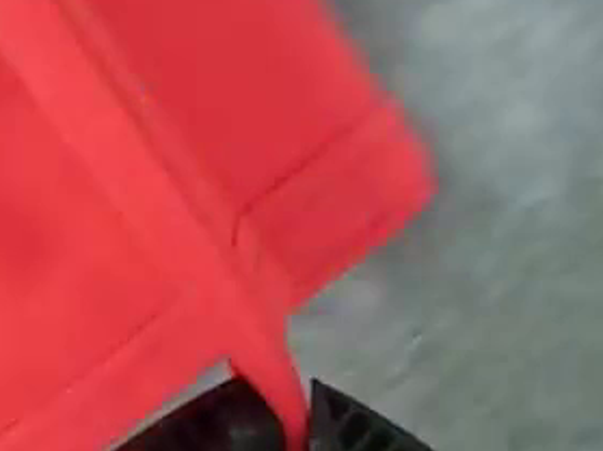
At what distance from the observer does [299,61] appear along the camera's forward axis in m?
0.192

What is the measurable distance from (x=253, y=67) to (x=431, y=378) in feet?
0.299

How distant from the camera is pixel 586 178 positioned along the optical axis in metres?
0.234

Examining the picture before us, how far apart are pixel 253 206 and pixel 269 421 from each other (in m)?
0.075

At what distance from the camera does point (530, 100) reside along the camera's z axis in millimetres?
226

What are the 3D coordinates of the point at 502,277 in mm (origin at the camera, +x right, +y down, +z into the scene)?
(49, 13, 233)

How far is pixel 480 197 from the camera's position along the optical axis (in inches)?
8.95

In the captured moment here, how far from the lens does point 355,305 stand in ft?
0.737

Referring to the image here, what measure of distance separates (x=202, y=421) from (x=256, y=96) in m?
0.083

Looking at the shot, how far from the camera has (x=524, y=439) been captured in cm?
24.7

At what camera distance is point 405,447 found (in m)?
0.116

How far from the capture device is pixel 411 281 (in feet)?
0.745

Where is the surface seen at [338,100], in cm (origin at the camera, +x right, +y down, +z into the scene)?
(0.7, -2.5, 19.6)

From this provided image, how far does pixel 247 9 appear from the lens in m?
0.188

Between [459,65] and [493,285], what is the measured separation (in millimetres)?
54

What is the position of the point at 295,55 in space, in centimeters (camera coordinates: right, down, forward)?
(-0.1, -3.3, 19.2)
